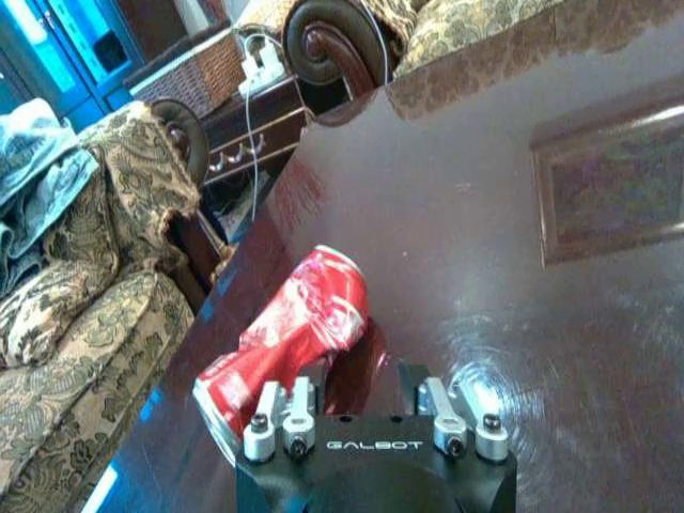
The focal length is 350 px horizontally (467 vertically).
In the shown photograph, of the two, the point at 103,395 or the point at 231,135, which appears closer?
the point at 103,395

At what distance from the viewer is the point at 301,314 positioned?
0.826 ft

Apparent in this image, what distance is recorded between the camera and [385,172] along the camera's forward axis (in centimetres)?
44.0

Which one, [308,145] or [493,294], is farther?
[308,145]

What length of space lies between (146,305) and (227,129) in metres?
0.866

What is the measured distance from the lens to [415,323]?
26.0cm

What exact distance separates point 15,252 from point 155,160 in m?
0.315

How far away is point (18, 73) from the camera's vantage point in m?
2.135

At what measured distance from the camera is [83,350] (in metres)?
0.640

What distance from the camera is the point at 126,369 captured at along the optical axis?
2.138 feet

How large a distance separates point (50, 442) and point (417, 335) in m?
0.617

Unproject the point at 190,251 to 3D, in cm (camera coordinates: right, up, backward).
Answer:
(-39.4, 2.4, -88.2)

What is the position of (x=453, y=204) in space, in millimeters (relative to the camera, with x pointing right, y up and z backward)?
(105, 43, -335)

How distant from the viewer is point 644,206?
0.236m

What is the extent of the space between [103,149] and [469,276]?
86.3 centimetres

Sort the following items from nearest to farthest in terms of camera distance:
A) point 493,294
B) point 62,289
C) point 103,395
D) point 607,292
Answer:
point 607,292 → point 493,294 → point 103,395 → point 62,289

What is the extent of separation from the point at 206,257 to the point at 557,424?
0.889 m

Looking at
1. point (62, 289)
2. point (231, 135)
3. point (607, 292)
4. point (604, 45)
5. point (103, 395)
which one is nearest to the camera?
point (607, 292)

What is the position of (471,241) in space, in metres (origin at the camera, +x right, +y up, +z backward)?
(0.106, 0.015, -0.291)

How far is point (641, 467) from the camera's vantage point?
0.150m

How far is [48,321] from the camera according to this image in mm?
669

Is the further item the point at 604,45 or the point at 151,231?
the point at 151,231

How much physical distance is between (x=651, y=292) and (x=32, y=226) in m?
1.030
